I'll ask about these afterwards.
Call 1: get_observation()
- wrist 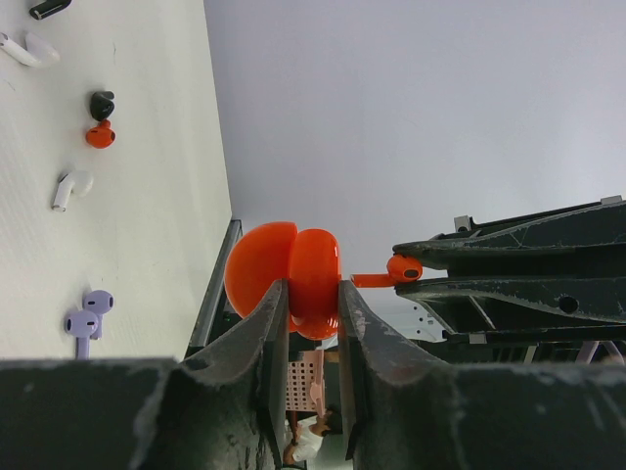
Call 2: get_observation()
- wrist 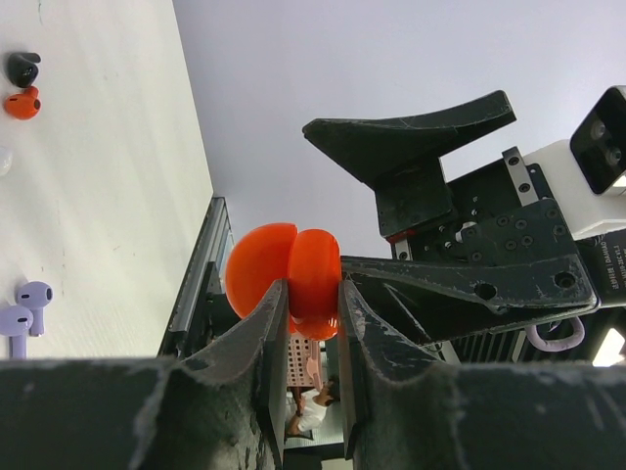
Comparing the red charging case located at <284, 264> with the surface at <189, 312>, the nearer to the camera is the red charging case located at <284, 264>.
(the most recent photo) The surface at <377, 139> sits 22.6 centimetres from the camera.
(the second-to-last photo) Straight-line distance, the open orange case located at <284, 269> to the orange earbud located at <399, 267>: 5.1 centimetres.
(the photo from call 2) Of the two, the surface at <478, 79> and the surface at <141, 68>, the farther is the surface at <478, 79>.
